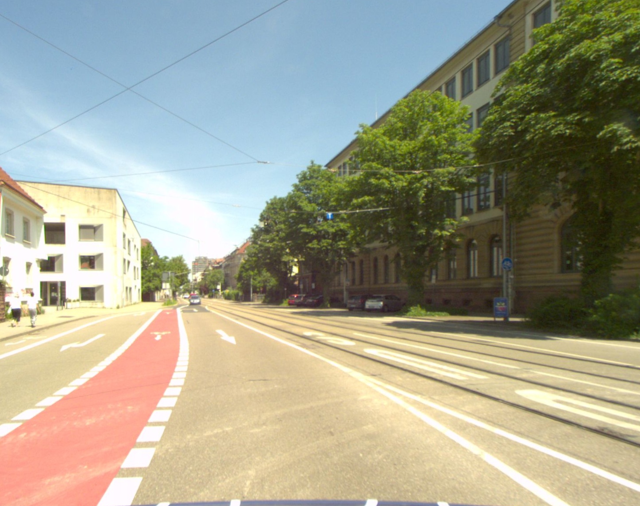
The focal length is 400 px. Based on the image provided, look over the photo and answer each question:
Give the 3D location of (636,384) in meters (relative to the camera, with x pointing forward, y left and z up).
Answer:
(8.52, -5.59, -2.45)

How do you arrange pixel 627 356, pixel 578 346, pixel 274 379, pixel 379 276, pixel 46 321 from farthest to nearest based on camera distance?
pixel 379 276 → pixel 46 321 → pixel 578 346 → pixel 627 356 → pixel 274 379

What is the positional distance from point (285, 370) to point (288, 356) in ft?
5.89

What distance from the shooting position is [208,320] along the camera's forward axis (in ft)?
77.1

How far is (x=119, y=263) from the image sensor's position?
43142mm

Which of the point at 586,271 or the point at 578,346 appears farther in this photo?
the point at 586,271

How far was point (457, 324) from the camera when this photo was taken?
23109 millimetres

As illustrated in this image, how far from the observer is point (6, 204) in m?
22.1

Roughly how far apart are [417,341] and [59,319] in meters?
22.0

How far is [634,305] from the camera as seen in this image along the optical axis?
15969mm

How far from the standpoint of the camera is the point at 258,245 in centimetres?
5588

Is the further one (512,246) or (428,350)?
(512,246)

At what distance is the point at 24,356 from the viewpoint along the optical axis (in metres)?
10.2

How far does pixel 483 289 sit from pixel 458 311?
3.60 metres

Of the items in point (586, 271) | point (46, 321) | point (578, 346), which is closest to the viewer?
point (578, 346)

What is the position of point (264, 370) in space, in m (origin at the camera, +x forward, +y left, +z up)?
(8.88, 1.29, -2.64)

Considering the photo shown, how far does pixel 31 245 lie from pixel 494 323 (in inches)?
1184

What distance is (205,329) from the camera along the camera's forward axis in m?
18.2

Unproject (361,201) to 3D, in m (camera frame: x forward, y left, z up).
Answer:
(25.97, -2.15, 2.98)

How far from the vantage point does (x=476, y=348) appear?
12.7 m

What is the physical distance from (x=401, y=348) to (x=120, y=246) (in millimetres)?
40701

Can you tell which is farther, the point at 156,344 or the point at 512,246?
the point at 512,246

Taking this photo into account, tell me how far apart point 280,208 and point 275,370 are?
50.0 m
